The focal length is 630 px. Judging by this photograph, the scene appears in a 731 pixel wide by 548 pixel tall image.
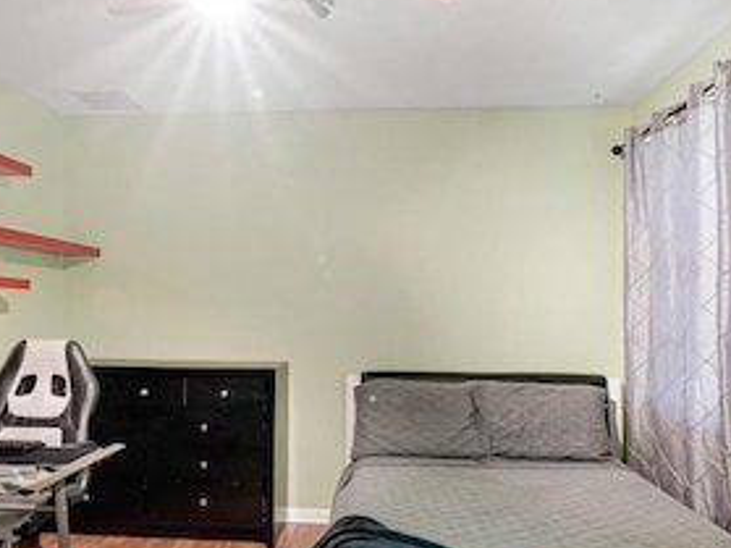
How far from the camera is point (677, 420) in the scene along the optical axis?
278 centimetres

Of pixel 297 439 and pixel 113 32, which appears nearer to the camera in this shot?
pixel 113 32

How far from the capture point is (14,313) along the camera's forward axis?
11.0 feet

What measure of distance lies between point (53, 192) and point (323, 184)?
1.68 meters

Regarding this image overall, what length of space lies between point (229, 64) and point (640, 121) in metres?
2.22

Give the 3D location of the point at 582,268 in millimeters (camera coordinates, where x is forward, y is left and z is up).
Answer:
(3722, -1242, 13)

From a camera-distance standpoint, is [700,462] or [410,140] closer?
[700,462]

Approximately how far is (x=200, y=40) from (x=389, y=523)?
2.19 meters

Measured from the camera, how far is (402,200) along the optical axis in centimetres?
380

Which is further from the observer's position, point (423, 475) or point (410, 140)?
point (410, 140)

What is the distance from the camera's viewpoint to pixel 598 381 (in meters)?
3.59

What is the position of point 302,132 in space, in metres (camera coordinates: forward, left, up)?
(3.84, 0.39, 0.84)

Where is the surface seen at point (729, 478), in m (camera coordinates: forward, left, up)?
(2.37, -1.34, -0.77)

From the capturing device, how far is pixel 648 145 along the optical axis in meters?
3.19

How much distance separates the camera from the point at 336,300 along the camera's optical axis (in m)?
3.78

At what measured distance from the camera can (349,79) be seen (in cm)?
334

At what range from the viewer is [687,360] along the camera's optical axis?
2.70 meters

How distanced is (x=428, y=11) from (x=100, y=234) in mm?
2456

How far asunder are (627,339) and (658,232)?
64 centimetres

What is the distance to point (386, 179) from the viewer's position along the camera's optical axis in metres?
3.81

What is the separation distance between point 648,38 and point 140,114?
2824 millimetres
